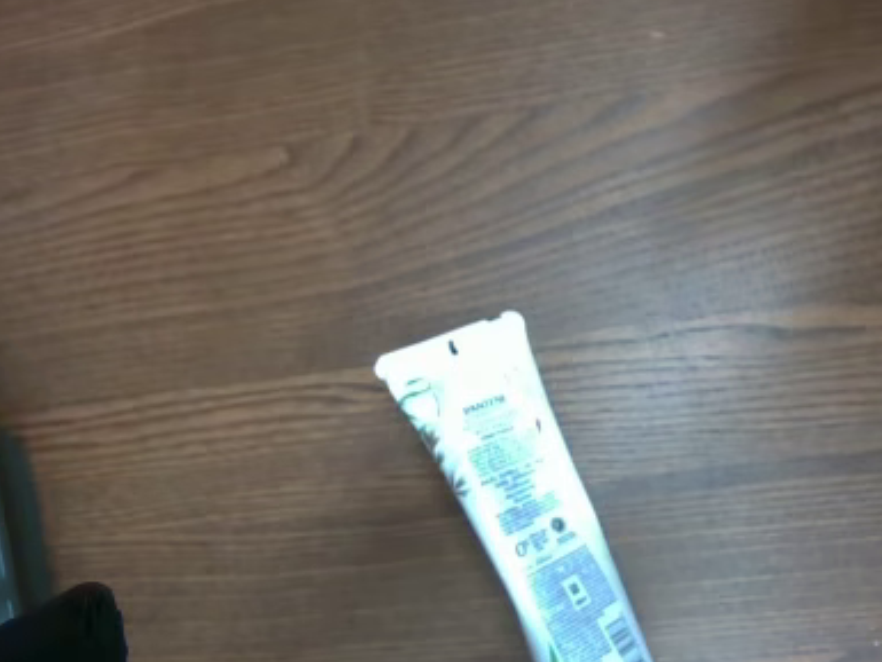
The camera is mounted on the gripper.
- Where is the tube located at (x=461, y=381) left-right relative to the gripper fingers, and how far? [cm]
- 2.0cm left.
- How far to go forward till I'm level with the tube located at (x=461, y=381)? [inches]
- About 9.3in along the axis.
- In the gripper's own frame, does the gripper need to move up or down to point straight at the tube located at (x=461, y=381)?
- The gripper should go down.
